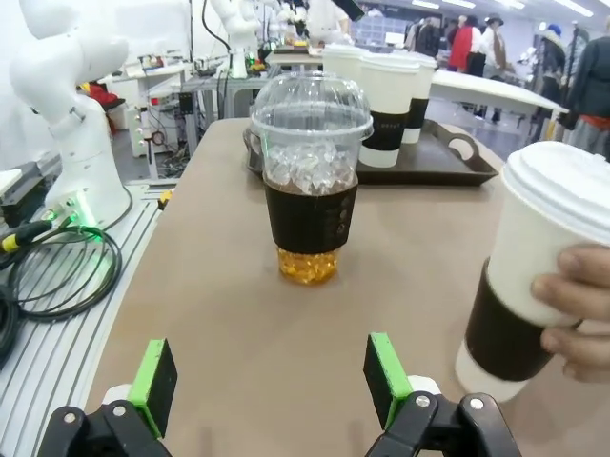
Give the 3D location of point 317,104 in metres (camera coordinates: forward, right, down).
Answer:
(0.221, 0.008, -0.090)

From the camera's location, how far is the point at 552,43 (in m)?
2.804

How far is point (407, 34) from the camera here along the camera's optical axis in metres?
5.614

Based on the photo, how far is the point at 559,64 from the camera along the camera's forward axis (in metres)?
2.847

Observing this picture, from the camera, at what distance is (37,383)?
0.329 metres

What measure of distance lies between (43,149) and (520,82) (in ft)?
22.125

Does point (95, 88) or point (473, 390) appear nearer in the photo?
point (473, 390)

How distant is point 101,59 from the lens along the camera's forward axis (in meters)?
0.494

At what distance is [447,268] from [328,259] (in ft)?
0.430

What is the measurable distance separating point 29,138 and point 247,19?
2.179 m

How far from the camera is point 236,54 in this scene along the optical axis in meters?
2.023

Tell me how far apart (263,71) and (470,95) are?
1.314 m

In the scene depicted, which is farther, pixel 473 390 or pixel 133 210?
pixel 133 210

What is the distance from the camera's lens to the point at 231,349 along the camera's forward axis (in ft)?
0.817

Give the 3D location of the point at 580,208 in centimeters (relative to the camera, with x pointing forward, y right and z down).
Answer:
(11.3, 11.7, -1.2)

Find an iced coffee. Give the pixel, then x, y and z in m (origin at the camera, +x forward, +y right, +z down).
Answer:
(310,190), at (0.249, 0.003, -0.034)

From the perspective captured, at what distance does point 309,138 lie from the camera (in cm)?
21.9

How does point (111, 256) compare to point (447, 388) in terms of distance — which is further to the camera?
point (111, 256)
